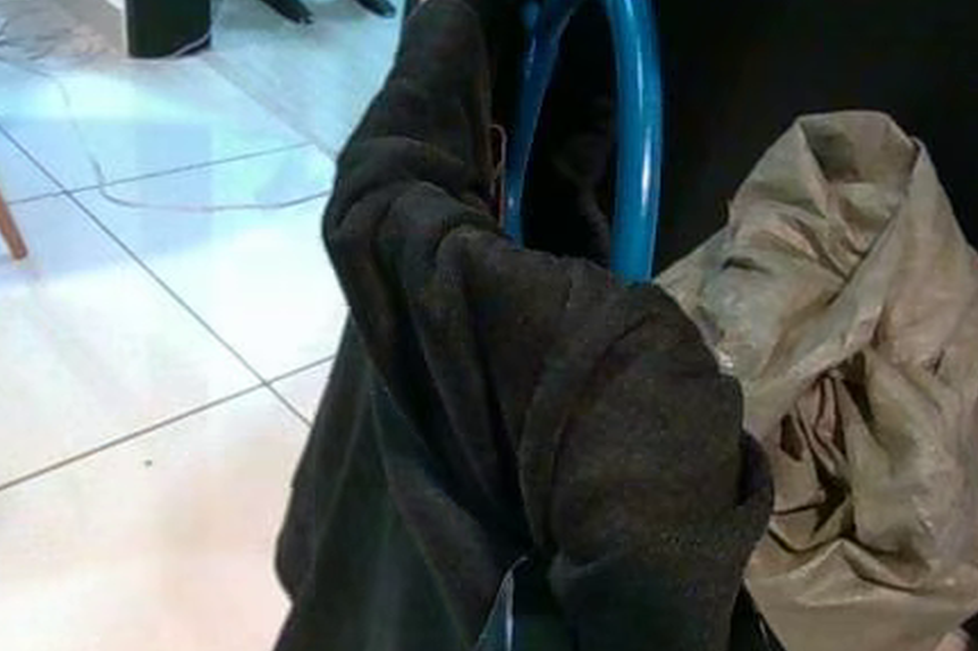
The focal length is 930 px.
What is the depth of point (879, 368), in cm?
81.2
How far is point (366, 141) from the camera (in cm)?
14.2
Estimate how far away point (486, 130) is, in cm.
15.6
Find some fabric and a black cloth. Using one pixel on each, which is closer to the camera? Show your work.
Fabric: at (842, 298), depth ~ 83.0 cm
Black cloth: at (520, 407), depth ~ 9.1 cm
Depths: 9.1 < 83.0
Answer: black cloth
